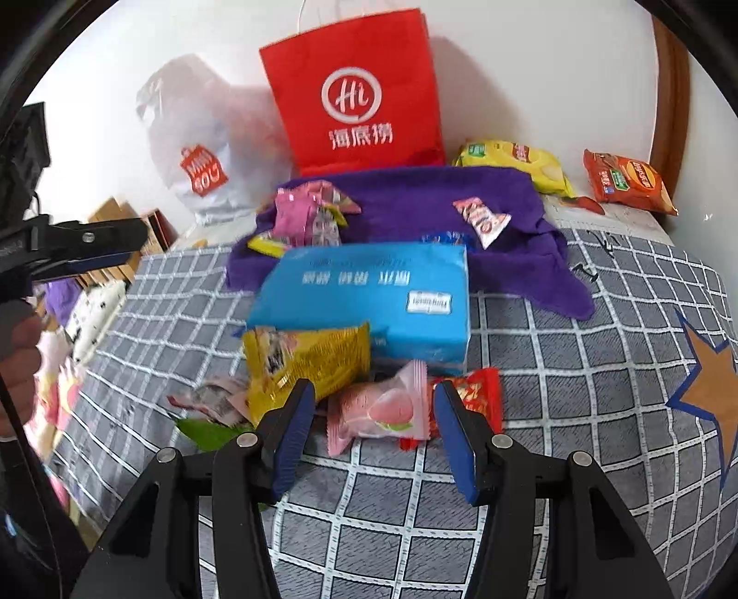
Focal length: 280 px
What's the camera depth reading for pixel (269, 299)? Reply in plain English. Close to 0.201 m.
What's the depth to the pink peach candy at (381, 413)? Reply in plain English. Roughly 0.158 m from the viewpoint.
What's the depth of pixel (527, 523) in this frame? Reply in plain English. 0.042 m.
